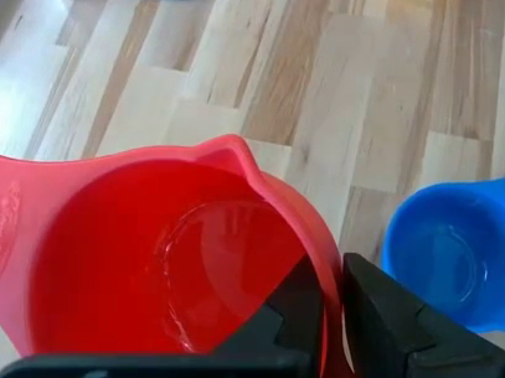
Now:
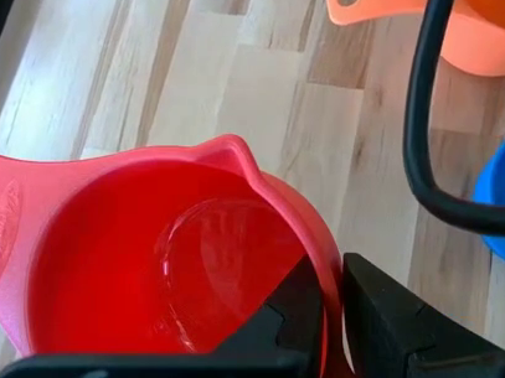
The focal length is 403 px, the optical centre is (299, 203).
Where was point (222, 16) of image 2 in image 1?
[167, 72]
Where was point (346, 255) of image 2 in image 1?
on the gripper
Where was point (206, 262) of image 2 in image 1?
moved
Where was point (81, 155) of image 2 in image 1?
hidden
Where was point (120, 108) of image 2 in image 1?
[61, 152]
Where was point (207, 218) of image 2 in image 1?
moved
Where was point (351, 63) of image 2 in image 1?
[282, 122]
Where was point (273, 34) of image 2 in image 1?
[212, 90]
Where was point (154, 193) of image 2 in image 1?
on the gripper
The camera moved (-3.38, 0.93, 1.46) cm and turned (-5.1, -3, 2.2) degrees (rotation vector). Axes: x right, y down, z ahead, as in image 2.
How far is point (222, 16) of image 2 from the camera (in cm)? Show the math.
Same point in image 1: (167, 72)
Lens distortion: small
With the camera's turn undone = (167, 72) rotated by (5.1, 3, -2.2) degrees = (180, 38)
Parallax in x = 180 - 222 = -42 px
Pixels from centre = 180 - 299 = -119 px
Depth = (focal length × move right - pixels from centre × move ahead) / parallax = (403 × (-3.38) - (-119) × 1.46) / (-42) = (-1362.14 - (-173.74)) / (-42) = -1188.4 / (-42) = 28.3 cm
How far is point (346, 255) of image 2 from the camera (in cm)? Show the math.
Same point in image 1: it moves with the camera, so can't triangulate
Depth by eye ≈ 10.5 cm
